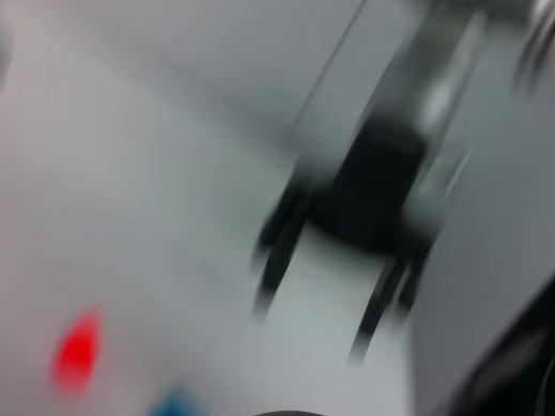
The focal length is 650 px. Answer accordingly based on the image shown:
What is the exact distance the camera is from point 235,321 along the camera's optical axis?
63.3cm

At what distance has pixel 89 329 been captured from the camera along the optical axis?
0.516 meters

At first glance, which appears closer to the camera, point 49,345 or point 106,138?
point 49,345

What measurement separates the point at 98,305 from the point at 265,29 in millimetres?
413

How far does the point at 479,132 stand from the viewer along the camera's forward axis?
83.5cm

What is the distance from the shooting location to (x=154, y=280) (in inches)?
24.27

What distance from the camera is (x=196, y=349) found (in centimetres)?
56.8

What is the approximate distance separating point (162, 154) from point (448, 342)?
0.488 m

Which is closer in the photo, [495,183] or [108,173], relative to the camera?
[108,173]

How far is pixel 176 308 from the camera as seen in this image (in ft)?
1.965

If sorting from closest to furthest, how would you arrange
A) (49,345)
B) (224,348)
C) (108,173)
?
(49,345)
(224,348)
(108,173)

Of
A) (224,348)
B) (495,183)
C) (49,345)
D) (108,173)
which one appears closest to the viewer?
(49,345)

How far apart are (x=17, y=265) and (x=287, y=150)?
411 millimetres

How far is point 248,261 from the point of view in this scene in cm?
74.4

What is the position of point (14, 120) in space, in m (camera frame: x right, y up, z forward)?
(-0.290, 0.097, 0.720)

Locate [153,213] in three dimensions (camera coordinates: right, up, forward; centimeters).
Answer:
(-13.7, -0.6, 71.7)

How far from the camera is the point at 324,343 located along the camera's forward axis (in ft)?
2.255

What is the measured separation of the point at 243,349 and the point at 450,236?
0.401m

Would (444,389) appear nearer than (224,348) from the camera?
No

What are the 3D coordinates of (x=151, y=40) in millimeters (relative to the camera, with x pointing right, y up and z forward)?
(-156, 207, 805)

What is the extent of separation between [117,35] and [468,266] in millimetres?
555

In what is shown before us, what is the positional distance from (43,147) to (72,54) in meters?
0.167

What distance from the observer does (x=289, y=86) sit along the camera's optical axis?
82.2 centimetres
